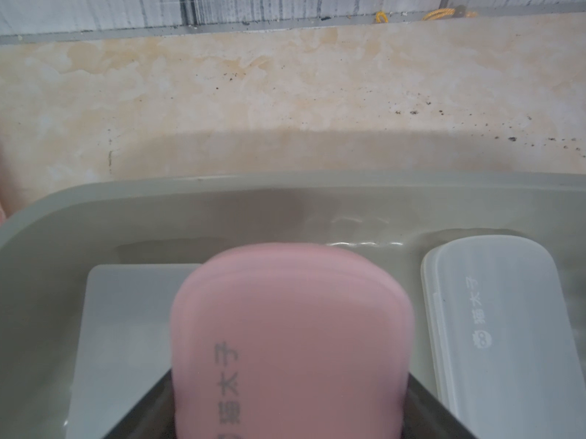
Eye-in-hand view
1. Pick the farther one: point column 535, row 411 or point column 488, row 18.
point column 488, row 18
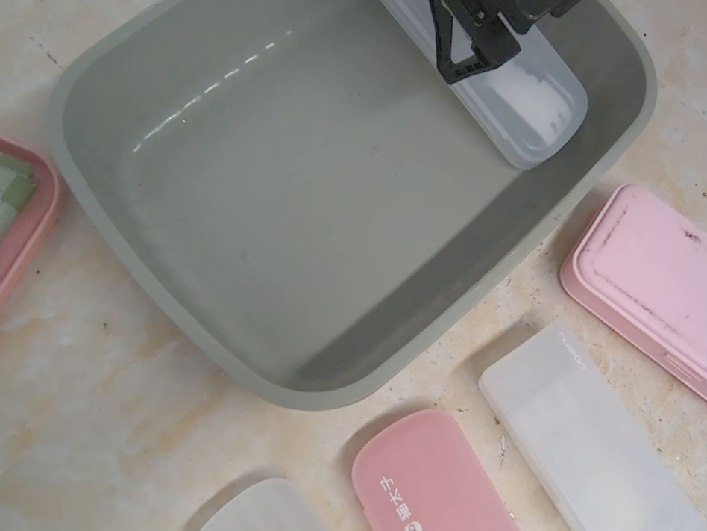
2. Pick the farther one: point column 268, row 240 or point column 347, row 55.
point column 347, row 55
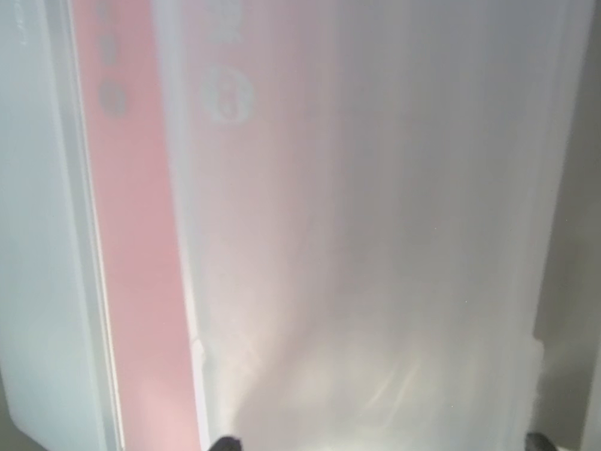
3. Pick the farther one: point column 328, row 344 or point column 43, row 383.
point column 43, row 383
